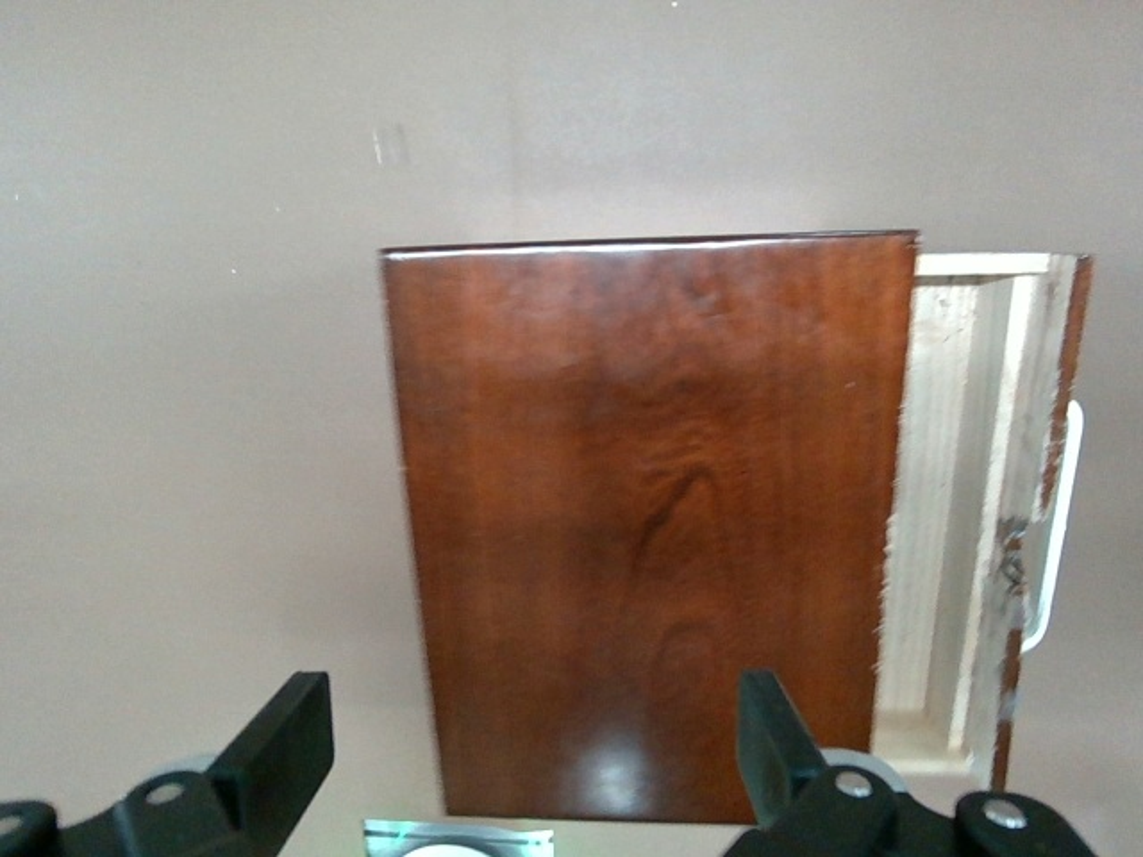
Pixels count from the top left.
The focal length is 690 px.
the dark wooden box @ (643,534) broader than 51 centimetres
Answer yes or no.
Answer: no
Distance from camera: which is greater, the drawer @ (938,534) or the dark wooden box @ (643,534)?
Answer: drawer
